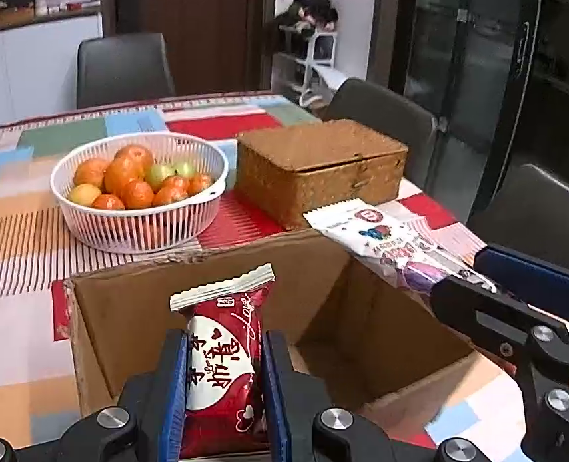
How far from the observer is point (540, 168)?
641 millimetres

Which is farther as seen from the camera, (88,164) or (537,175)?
(537,175)

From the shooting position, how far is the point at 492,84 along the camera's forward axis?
1400 millimetres

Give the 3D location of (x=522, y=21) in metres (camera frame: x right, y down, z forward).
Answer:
(0.884, -0.738, 1.150)

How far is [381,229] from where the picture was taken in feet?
0.59

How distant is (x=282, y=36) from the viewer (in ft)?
7.08

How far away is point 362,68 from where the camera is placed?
1.96 meters

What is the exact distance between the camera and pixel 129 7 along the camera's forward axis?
1888 millimetres

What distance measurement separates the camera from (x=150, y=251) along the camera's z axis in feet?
1.64

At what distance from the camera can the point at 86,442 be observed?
64 millimetres

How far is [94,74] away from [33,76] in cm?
38.9

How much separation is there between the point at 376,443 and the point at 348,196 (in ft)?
1.79

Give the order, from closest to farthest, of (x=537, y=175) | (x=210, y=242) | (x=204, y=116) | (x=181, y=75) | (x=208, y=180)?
(x=210, y=242) → (x=208, y=180) → (x=537, y=175) → (x=204, y=116) → (x=181, y=75)

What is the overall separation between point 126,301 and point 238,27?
234.9 centimetres

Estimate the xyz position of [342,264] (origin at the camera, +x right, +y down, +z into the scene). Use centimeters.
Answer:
(4.8, 2.8, 33.8)

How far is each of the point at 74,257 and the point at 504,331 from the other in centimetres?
49.6

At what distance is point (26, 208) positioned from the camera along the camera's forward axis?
560 mm

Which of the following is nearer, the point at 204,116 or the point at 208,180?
the point at 208,180

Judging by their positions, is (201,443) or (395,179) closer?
(201,443)

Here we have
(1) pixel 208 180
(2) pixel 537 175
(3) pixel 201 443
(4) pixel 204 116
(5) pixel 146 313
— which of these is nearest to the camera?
(3) pixel 201 443

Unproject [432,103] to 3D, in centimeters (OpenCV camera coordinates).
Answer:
(69.4, -58.0, 174.5)

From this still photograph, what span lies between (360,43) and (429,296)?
206.3 cm

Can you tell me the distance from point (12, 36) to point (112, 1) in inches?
24.52
